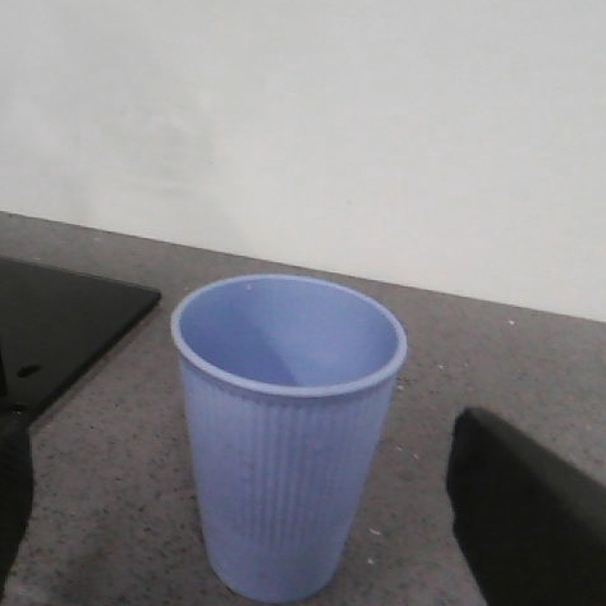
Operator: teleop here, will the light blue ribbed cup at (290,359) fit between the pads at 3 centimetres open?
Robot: No
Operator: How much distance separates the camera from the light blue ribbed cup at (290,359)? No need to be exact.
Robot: Approx. 10 inches
